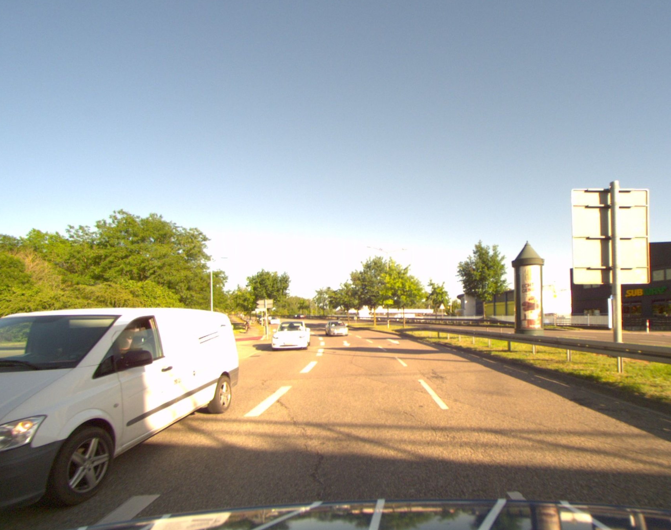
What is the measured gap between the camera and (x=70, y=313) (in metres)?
32.8

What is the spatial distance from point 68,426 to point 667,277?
1675 inches

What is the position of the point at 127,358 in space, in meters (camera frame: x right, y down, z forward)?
(-2.58, 1.21, 4.75)

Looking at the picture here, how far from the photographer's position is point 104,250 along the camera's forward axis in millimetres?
46043

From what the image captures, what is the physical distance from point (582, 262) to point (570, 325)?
2449 centimetres

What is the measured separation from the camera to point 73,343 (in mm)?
4354

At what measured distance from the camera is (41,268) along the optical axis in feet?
163

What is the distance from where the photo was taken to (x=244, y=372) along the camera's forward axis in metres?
12.4

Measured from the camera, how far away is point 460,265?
141ft

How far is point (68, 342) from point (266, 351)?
16742mm

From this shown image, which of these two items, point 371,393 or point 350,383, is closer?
point 371,393

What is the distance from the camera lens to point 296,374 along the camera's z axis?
11.5 meters

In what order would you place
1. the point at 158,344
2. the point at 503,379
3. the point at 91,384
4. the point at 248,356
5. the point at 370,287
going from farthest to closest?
the point at 370,287 → the point at 248,356 → the point at 503,379 → the point at 158,344 → the point at 91,384

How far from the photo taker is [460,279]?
42.5 m

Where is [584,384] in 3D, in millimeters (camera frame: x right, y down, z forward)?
(5319, 2500, 6722)

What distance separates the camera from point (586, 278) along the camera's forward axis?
10.3m

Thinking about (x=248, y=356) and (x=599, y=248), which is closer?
(x=599, y=248)

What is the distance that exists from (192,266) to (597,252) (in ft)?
167

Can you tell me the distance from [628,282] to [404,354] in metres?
9.15

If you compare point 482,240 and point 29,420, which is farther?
point 482,240

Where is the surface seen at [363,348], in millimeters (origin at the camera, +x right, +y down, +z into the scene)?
(1673, 4769, 19772)

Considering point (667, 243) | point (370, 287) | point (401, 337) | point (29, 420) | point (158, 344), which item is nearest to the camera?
point (29, 420)

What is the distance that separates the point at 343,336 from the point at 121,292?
21505mm
